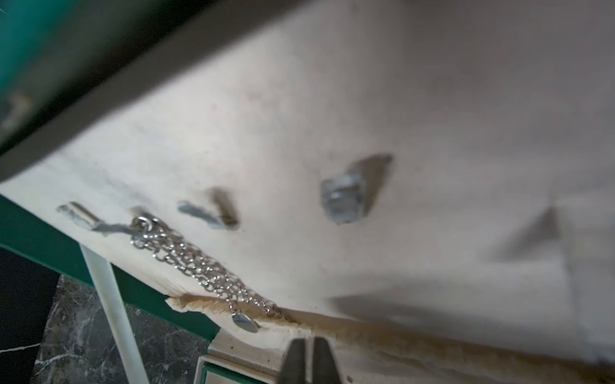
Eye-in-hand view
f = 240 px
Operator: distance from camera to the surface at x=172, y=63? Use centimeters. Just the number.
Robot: 4.9
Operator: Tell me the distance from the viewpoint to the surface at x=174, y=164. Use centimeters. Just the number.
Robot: 6.6
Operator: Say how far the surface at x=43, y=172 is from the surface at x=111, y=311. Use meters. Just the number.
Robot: 0.085
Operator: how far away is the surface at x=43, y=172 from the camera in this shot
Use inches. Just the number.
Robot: 3.4
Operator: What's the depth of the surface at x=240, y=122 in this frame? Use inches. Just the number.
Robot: 2.1
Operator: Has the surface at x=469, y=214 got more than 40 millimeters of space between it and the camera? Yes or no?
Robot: Yes
